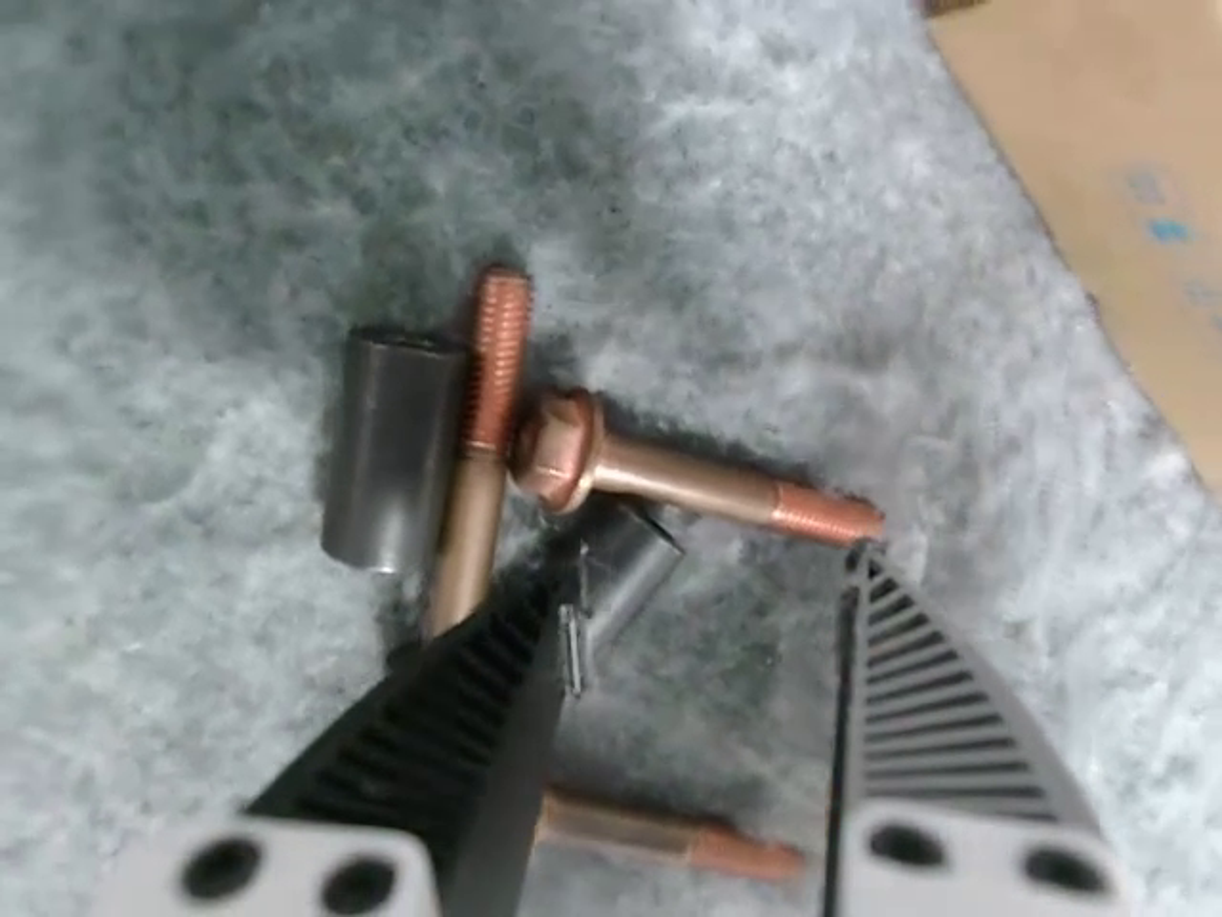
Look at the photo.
Prompt: is the dark sleeve over 3 centimetres wide
Return a boolean.
Response: False

Prompt: From this vantage point, how far off is the bolt (centimetres)? Number only.
Response: 14.8

Prompt: How much does the dark sleeve measure along its longest side (centimetres)? Number only.
Response: 3.6

Prompt: Estimate how far from the lens the dark sleeve is. [centimetres] Number only.
Response: 12.6

Prompt: Can you measure the bolt located at (695,490) to the dark sleeve located at (394,447) (centimetres)? Number only.
Response: 5.2

